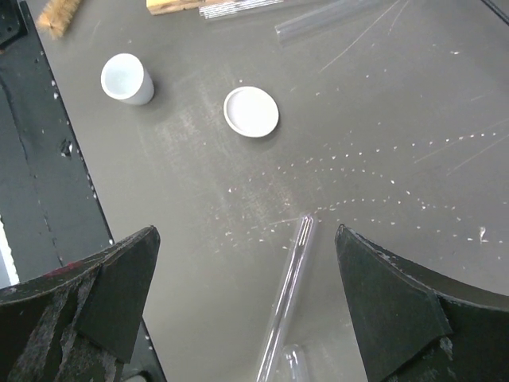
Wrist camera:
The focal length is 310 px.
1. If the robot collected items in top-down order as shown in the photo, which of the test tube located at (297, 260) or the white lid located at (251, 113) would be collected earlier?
The white lid.
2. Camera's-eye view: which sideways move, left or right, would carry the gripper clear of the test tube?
Left.
